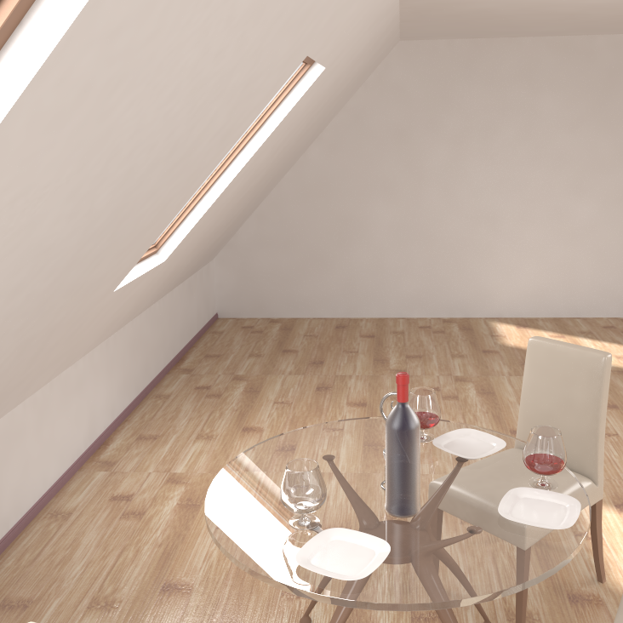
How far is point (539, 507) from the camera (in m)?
2.228
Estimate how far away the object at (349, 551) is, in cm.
202.5
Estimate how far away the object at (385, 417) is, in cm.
237.7
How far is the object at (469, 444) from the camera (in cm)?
269.0
